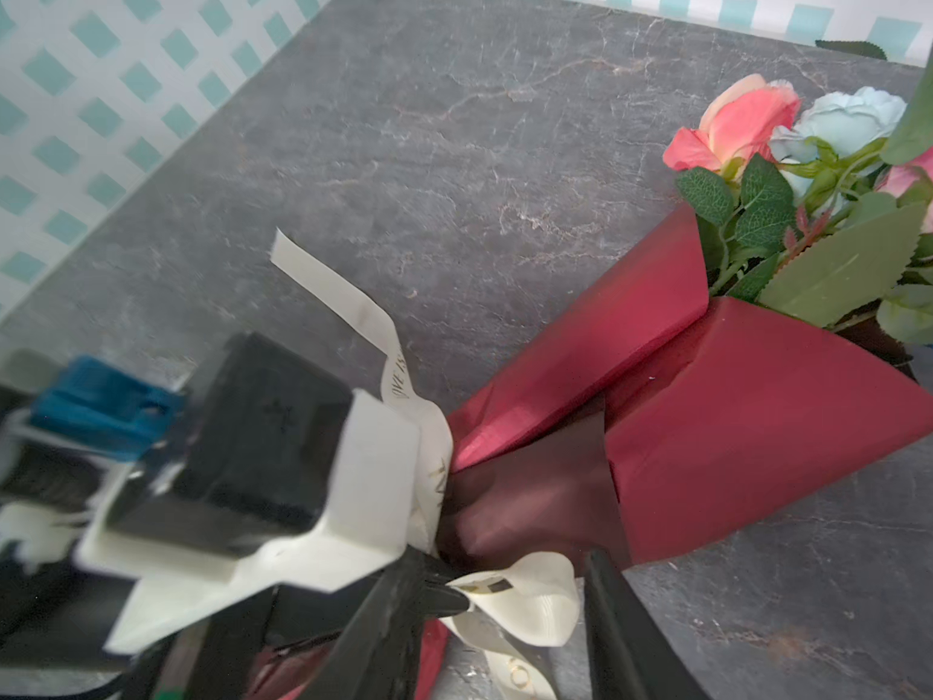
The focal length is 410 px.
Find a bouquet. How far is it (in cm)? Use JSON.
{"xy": [877, 222], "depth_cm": 17.9}
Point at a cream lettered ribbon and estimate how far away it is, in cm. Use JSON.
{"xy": [534, 605], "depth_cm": 15.5}
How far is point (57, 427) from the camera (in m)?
0.08
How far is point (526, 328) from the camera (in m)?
0.28
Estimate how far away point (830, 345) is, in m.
0.18
